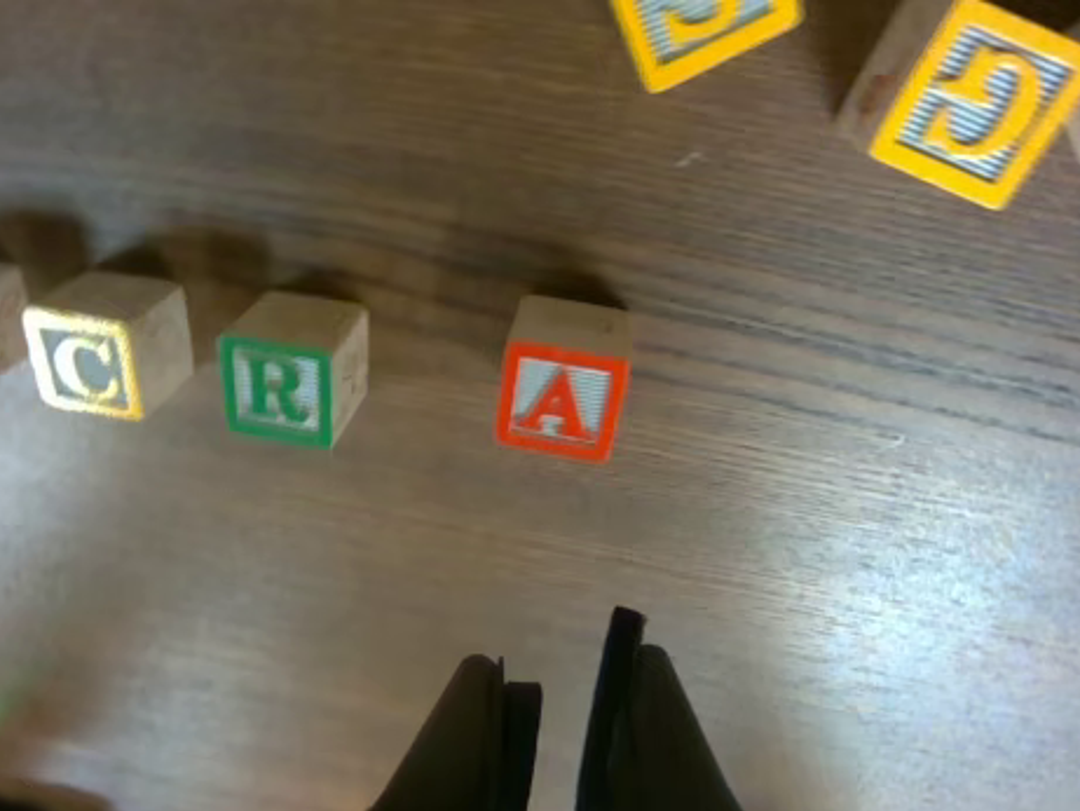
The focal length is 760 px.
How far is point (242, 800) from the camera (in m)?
0.36
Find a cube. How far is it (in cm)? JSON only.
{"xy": [294, 350], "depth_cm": 19.2}
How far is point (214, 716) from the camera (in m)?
0.33
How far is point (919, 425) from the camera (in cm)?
21.2
